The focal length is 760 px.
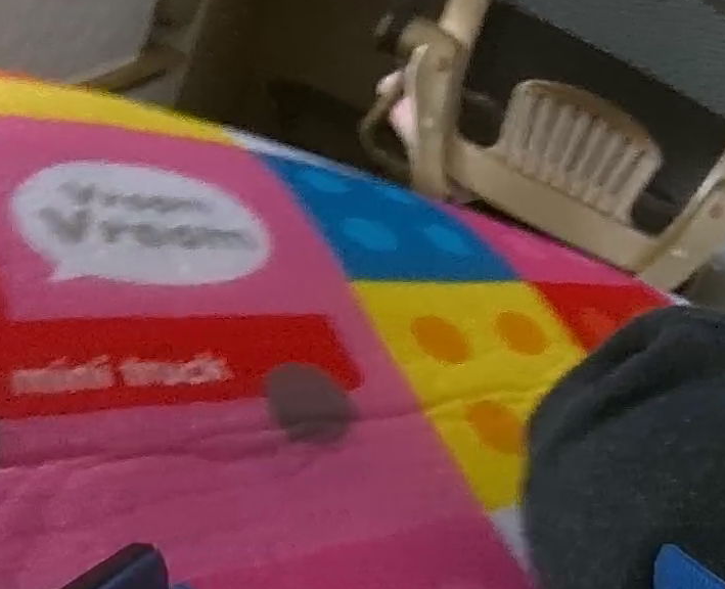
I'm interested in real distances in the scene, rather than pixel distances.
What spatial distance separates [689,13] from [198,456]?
0.85m

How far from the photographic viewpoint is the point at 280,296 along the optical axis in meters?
0.24

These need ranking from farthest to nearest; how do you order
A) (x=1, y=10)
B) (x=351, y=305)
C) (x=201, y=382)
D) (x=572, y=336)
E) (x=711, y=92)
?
1. (x=711, y=92)
2. (x=1, y=10)
3. (x=572, y=336)
4. (x=351, y=305)
5. (x=201, y=382)

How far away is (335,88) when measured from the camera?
1.62 metres

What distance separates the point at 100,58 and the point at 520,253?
802 mm

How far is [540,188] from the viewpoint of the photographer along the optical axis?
90.2 centimetres

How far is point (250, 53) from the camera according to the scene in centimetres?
148.6

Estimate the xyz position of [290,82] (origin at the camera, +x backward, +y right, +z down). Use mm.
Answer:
(-1622, -156, -458)

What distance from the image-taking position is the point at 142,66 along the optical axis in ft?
3.60

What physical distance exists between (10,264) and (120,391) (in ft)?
0.16

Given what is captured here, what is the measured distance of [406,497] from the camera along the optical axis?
0.675 ft

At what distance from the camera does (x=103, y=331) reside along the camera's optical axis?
20.1cm

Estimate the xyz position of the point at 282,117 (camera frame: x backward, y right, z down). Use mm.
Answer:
(-1645, -174, -386)

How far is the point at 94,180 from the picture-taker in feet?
0.81

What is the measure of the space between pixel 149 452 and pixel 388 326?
0.10 meters

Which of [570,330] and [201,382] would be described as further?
[570,330]

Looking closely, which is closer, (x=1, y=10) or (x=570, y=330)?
(x=570, y=330)

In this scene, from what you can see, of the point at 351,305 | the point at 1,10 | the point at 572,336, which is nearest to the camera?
the point at 351,305

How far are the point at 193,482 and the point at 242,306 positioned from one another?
67 millimetres

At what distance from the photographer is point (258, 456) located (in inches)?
7.74

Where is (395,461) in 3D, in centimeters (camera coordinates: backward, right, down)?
(-21.5, 0.9, 4.7)

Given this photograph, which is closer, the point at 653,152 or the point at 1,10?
the point at 1,10

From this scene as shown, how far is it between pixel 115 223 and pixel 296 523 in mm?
112
